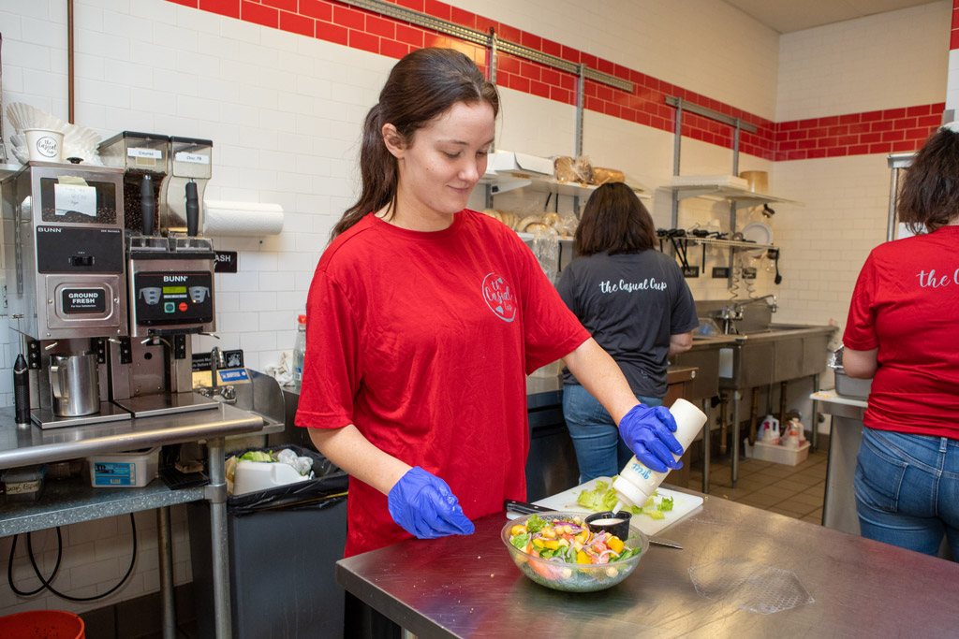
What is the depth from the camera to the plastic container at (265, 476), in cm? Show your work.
Opposite edges: (233, 491), (307, 477)
True size across the view ≈ 28.7 cm
Size in pixels = √((307 - 233)² + (491 - 477)²) = 75 px
Focal length ≈ 700 px
Distance from the camera = focal length × true size / size in pixels = 700 × 28.7 / 75 = 267.9 cm
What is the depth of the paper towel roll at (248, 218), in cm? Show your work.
Opposite edges: (204, 218), (284, 219)
True size across the view ≈ 33.9 cm
Size in pixels = √((284 - 204)² + (219 - 218)²) = 80 px
Distance from the camera = focal length × true size / size in pixels = 700 × 33.9 / 80 = 296.6 cm
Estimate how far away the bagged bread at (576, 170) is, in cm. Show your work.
Opposite edges: (554, 170), (593, 170)
True size across the view ≈ 23.9 cm
Size in pixels = 593 - 554 = 39 px
Distance from the camera = focal length × true size / size in pixels = 700 × 23.9 / 39 = 429.0 cm
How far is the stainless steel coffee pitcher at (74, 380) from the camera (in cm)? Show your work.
Opposite edges: (74, 354), (74, 417)
True size across the view ≈ 19.4 cm
Size in pixels = 417 - 354 = 63 px
Distance from the camera = focal length × true size / size in pixels = 700 × 19.4 / 63 = 215.6 cm
